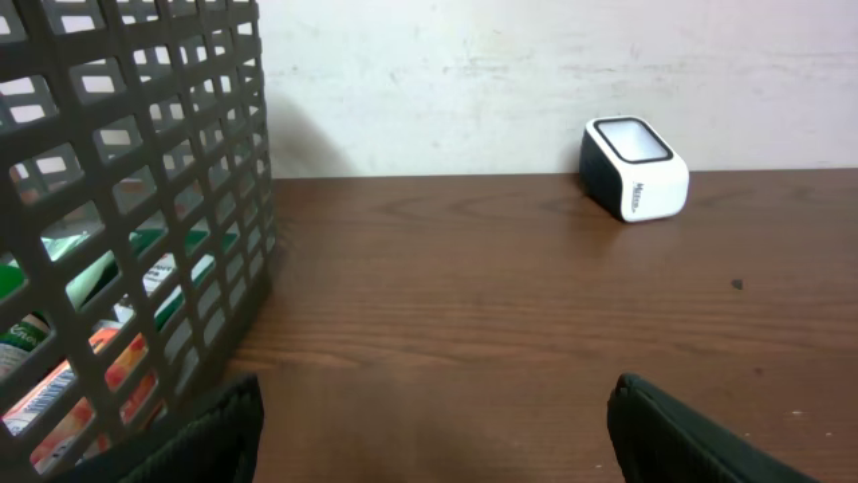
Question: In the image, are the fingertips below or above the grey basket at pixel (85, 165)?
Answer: below

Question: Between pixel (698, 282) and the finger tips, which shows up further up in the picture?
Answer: pixel (698, 282)

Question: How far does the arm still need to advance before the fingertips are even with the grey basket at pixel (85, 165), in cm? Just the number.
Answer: 9

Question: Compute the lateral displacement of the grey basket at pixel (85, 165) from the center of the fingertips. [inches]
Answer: left by 5

